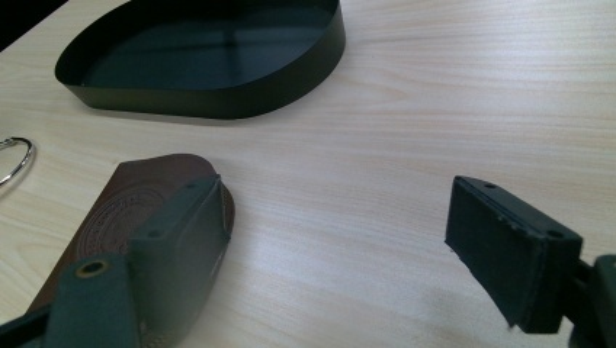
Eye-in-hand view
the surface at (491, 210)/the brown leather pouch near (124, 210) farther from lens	brown leather pouch near (124, 210)
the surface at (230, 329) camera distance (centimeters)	14.7
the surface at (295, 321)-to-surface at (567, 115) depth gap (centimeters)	2.6
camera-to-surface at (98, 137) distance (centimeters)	26.9
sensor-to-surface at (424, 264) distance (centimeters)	14.2
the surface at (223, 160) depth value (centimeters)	21.3
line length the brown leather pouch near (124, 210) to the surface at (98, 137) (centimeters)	13.6
